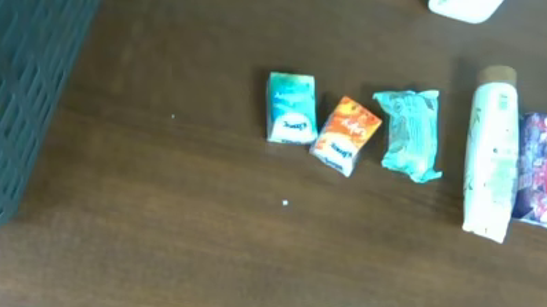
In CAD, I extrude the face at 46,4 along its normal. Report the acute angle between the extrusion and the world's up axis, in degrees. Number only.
86
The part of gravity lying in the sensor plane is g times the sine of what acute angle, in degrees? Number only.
24
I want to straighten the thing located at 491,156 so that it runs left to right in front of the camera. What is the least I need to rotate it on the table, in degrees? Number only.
82
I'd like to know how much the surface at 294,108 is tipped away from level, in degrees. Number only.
2
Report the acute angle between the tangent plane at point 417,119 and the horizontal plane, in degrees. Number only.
10
